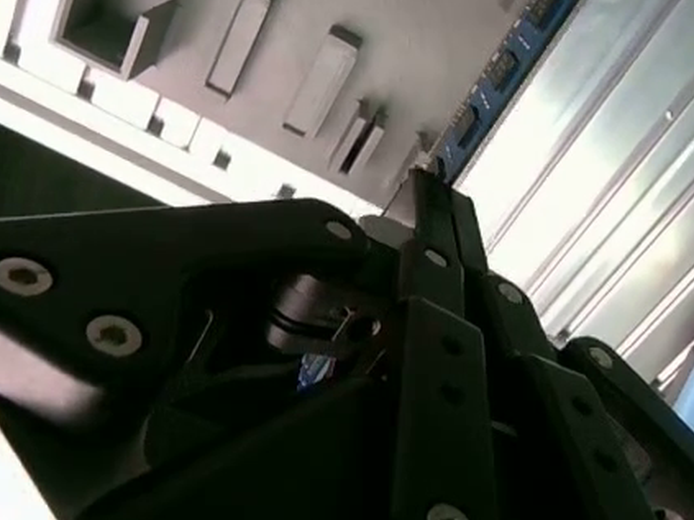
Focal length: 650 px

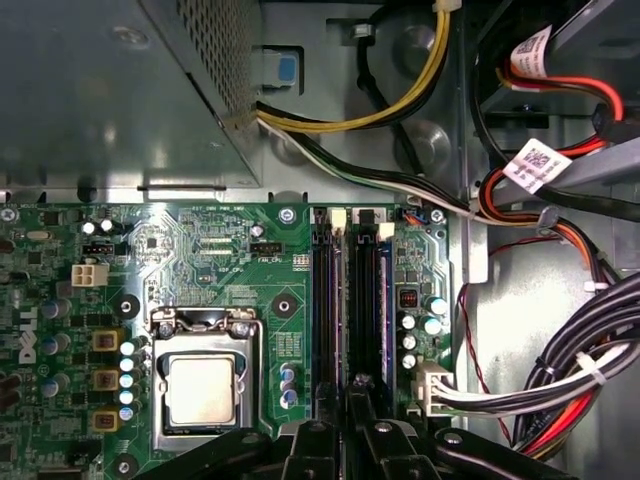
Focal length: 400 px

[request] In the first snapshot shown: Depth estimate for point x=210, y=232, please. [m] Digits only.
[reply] 0.101
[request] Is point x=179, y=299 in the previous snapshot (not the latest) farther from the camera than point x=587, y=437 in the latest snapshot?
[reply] No
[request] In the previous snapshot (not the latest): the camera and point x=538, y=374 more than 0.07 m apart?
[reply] Yes
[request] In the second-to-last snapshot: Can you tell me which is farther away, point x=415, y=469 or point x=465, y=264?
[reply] point x=465, y=264
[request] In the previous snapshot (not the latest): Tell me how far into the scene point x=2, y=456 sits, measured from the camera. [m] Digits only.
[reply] 0.073
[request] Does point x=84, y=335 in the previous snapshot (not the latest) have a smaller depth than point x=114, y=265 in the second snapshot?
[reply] Yes
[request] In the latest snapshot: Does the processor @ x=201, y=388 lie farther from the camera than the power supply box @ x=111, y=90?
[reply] Yes
